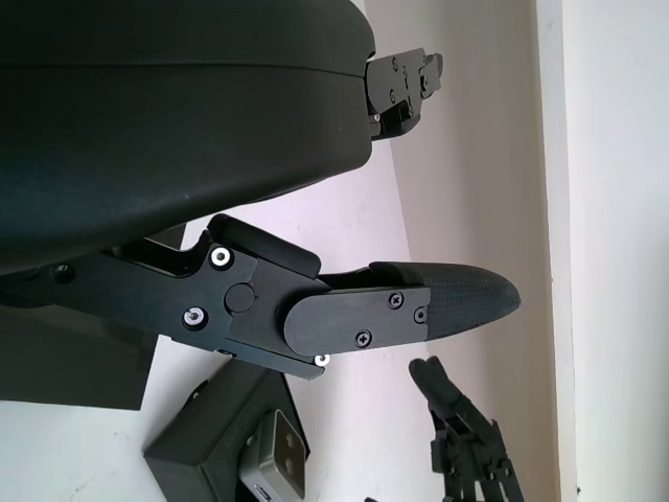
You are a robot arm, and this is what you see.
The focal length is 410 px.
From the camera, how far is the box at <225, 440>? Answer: 17.8cm or so.
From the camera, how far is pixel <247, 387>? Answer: 19.9cm or so.
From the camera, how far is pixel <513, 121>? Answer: 42.8cm or so.
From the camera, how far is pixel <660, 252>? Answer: 45.9cm or so.
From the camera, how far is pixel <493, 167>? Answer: 45.5cm or so.
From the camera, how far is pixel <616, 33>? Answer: 39.4cm or so.
